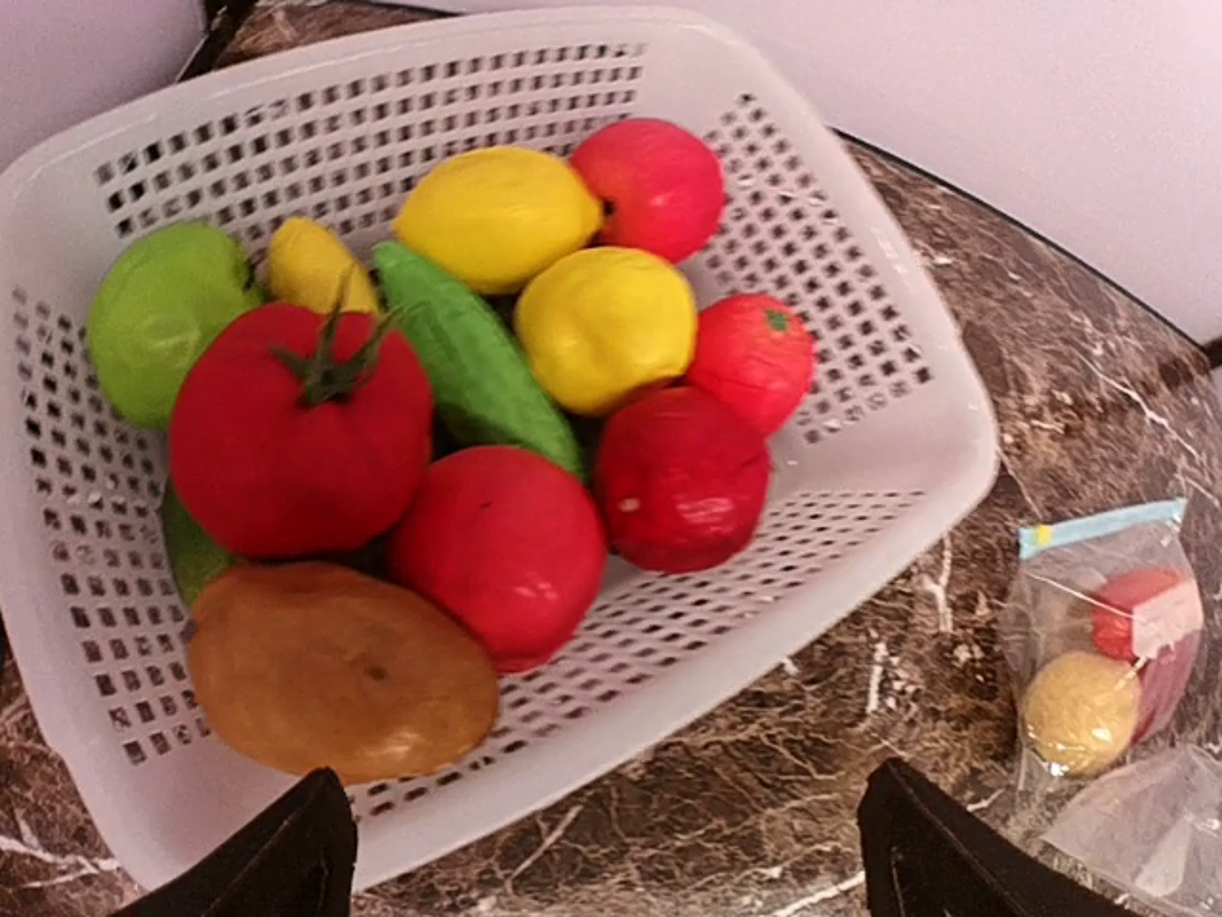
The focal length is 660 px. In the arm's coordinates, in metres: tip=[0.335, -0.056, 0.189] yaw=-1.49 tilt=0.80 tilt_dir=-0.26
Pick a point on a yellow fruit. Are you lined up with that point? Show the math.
Yellow fruit: at (493, 214)
Spot straight below the gripper: (516, 754)
Gap right in the picture: about -0.009 m
Gap up in the picture: about 0.192 m
Picture right, in the arm's axes = (cos(yaw), sin(yaw)) = (cos(-1.49), sin(-1.49)) = (0.081, -0.997)
Picture up, in the arm's axes = (-sin(yaw), cos(yaw)) = (0.997, 0.081)
Move = gap right * picture right + gap up * picture up = -0.009 * (0.081, -0.997) + 0.192 * (0.997, 0.081) = (0.191, 0.025) m
Target = tip + move = (0.335, -0.056) + (0.191, 0.025) = (0.526, -0.031) m
Distance to move = sqrt(0.191^2 + 0.025^2) = 0.193 m
Lined up (within 0.02 m)? 0.193 >= 0.02, so no
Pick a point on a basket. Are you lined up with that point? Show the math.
Basket: at (325, 132)
Spot straight below the gripper: (516, 754)
Gap right in the picture: about -0.082 m
Gap up in the picture: about 0.218 m
Picture right, in the arm's axes = (cos(yaw), sin(yaw)) = (cos(-1.49), sin(-1.49)) = (0.081, -0.997)
Picture up, in the arm's axes = (-sin(yaw), cos(yaw)) = (0.997, 0.081)
Move = gap right * picture right + gap up * picture up = -0.082 * (0.081, -0.997) + 0.218 * (0.997, 0.081) = (0.211, 0.099) m
Target = tip + move = (0.335, -0.056) + (0.211, 0.099) = (0.546, 0.043) m
Distance to move = sqrt(0.211^2 + 0.099^2) = 0.233 m
Lined up (within 0.02 m)? 0.233 >= 0.02, so no
